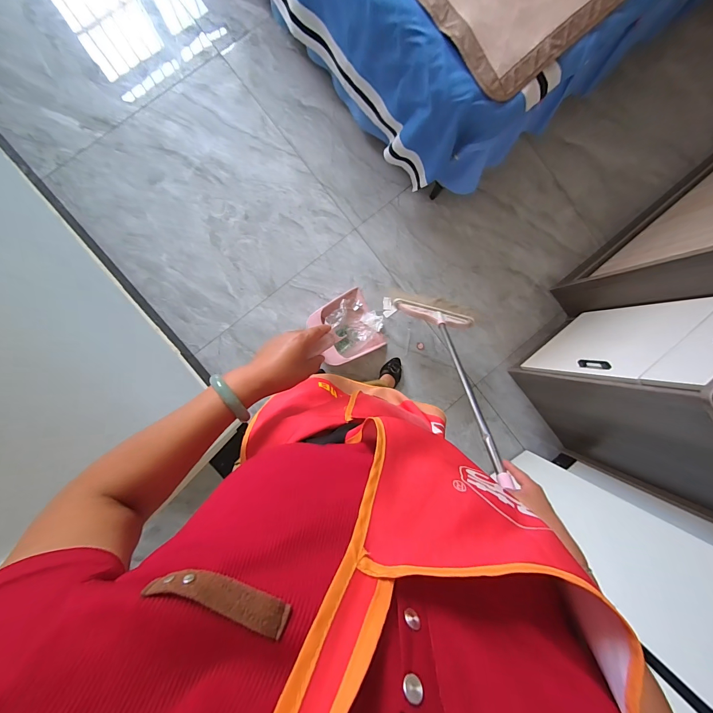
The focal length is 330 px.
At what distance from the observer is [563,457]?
4.870 feet

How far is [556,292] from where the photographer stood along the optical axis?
1435 mm

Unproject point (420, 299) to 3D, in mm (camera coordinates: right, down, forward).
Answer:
(239, -215, 1229)

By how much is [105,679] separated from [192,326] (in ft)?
4.125

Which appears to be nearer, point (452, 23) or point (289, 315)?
point (452, 23)

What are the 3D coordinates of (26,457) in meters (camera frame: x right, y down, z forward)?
(-0.556, 0.170, 0.557)

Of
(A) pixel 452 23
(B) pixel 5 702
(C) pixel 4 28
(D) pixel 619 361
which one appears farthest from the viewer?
(C) pixel 4 28

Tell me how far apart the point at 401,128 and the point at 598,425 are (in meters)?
1.273

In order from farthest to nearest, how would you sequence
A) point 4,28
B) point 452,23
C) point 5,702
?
point 4,28 > point 452,23 > point 5,702

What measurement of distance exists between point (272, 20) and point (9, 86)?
1.054m

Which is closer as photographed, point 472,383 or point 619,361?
point 619,361

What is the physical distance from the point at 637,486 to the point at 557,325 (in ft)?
2.210

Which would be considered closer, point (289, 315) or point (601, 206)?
point (289, 315)

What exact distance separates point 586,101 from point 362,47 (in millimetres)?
1113

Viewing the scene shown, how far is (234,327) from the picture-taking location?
129.3 centimetres

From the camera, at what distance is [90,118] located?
1270 mm

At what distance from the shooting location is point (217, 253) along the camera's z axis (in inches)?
50.22

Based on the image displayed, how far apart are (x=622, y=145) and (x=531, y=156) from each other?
1.663 ft

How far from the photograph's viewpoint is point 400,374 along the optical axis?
134.2cm

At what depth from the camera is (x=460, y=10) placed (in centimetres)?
79.5

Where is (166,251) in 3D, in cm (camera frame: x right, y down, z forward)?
(-73.7, -40.6, 127.3)

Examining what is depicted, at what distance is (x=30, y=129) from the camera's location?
1282 millimetres

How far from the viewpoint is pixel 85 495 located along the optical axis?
0.271m
